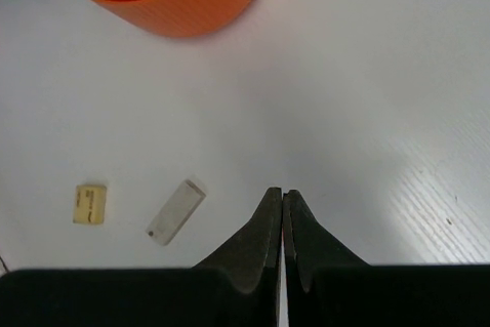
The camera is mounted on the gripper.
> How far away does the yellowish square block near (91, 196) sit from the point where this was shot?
34 centimetres.
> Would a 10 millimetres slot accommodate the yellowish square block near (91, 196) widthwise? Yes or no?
No.
